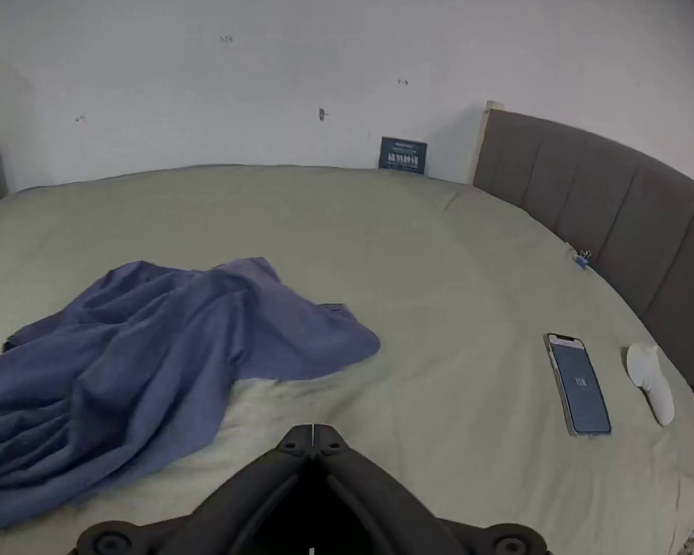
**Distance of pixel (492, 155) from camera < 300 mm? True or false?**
False.

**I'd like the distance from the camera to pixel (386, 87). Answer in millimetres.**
Its depth is about 858 mm.

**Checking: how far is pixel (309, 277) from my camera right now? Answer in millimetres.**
It's roughly 351 mm from the lens.

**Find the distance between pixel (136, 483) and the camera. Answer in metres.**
Depth: 0.128 m.

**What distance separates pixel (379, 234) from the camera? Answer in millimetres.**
The depth is 469 mm.

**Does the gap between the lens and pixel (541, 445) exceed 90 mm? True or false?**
True.

